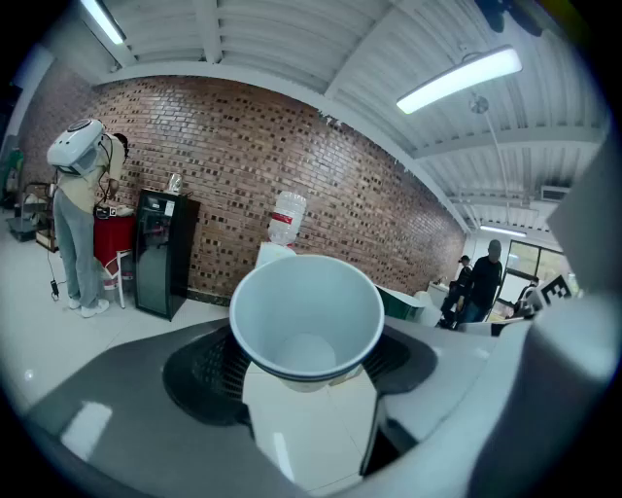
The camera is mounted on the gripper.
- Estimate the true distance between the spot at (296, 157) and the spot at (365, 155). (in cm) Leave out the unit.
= 91
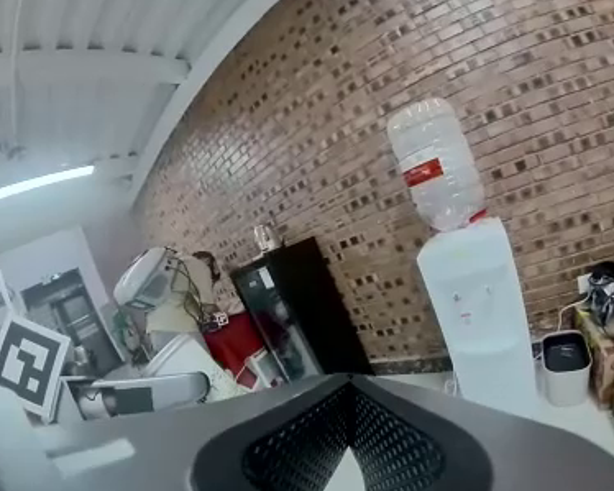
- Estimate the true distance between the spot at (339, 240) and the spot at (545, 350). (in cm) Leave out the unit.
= 121
